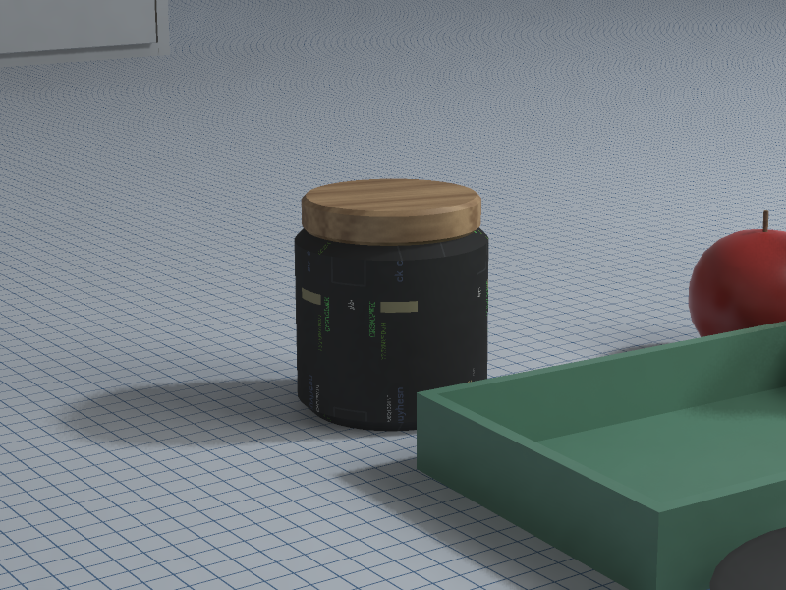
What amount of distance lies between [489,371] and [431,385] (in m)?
0.097

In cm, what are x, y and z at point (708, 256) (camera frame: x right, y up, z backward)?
(15.4, 1.9, -79.3)

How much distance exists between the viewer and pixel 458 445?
636 millimetres

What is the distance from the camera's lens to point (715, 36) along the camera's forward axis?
2.380 meters

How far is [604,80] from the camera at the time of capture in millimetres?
1897

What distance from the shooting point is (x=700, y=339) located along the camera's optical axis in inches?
28.76

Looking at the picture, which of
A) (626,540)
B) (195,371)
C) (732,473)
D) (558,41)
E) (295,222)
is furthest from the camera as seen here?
(558,41)

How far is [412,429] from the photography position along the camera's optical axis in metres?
0.712

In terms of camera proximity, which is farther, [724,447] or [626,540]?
[724,447]

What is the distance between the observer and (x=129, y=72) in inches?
78.59

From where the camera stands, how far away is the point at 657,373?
71.7 centimetres

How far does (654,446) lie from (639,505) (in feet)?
0.466

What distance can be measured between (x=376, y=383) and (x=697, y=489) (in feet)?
0.480

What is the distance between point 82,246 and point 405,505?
499 mm

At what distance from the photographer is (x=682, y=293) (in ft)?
3.087

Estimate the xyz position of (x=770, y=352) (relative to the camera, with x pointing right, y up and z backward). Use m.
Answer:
(0.174, -0.026, -0.751)

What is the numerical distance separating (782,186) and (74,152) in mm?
604

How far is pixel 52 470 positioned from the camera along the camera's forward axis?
0.668 metres

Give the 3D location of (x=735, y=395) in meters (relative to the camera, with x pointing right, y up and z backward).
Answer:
(0.156, -0.046, -0.745)

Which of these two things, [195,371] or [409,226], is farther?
[195,371]

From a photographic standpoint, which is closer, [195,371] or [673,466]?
[673,466]

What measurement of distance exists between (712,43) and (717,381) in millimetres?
1626

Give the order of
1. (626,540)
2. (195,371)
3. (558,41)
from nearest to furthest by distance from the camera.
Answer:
(626,540) → (195,371) → (558,41)
